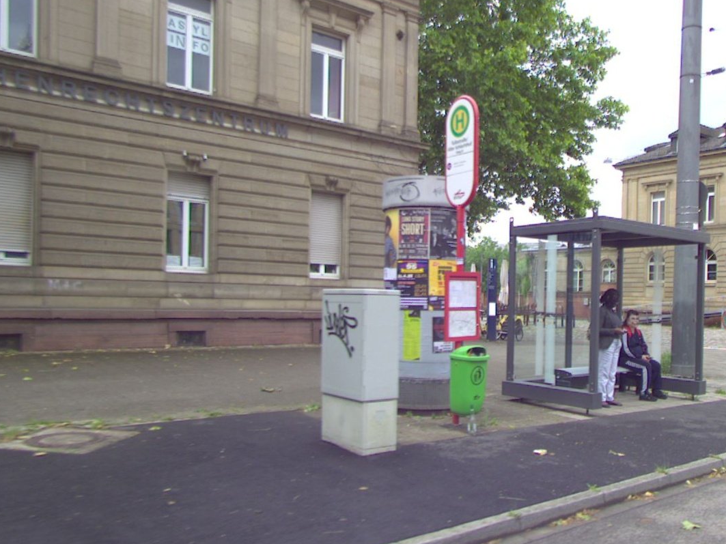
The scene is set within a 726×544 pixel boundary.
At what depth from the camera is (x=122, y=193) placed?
1455 cm

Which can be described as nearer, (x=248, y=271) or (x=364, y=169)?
(x=248, y=271)

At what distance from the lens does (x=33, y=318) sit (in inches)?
534

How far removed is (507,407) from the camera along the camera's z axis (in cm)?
867

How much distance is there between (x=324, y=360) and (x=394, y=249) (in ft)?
7.20

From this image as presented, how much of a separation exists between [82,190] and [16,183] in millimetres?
1123

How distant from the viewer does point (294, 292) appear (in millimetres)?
16575

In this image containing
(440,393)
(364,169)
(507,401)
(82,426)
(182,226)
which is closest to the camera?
(82,426)

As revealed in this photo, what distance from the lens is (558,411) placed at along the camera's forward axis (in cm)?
844

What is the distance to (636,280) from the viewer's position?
43.0 meters

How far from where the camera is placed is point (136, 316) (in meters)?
14.5

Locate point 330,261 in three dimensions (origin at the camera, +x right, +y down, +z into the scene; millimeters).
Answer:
(-788, -243, 17516)

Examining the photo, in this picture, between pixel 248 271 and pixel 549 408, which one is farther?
pixel 248 271

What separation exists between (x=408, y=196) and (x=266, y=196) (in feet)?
28.3

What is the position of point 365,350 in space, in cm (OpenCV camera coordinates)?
(3, 68, 608)

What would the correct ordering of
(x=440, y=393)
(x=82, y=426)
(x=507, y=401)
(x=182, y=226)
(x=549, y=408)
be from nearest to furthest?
(x=82, y=426)
(x=440, y=393)
(x=549, y=408)
(x=507, y=401)
(x=182, y=226)

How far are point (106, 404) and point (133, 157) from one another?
739 centimetres

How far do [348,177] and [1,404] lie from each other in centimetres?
1066

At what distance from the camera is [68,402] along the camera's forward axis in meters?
8.53

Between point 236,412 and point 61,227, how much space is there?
7.50 metres

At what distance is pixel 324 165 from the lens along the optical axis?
56.1 feet

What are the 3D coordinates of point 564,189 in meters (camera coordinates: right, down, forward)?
(7.47, -2.94, 24.58)
